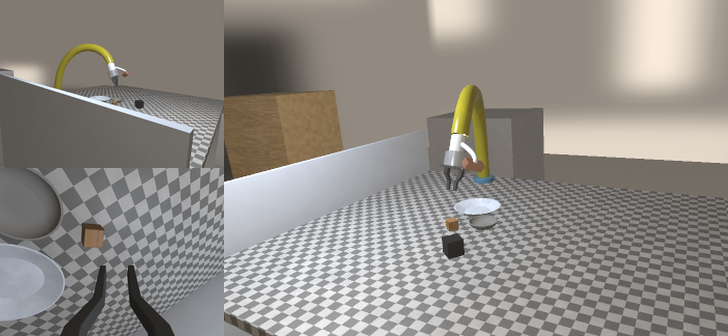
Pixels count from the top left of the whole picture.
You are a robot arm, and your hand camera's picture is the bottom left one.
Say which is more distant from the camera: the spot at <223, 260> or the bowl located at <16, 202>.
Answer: the spot at <223, 260>
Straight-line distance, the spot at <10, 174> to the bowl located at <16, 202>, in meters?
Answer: 0.031 meters
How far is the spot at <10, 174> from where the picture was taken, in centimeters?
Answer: 14.0 centimeters
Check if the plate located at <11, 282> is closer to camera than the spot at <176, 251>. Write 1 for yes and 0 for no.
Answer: 1
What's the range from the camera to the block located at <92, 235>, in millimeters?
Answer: 185 millimeters
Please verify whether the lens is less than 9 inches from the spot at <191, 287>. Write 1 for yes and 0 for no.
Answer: 0
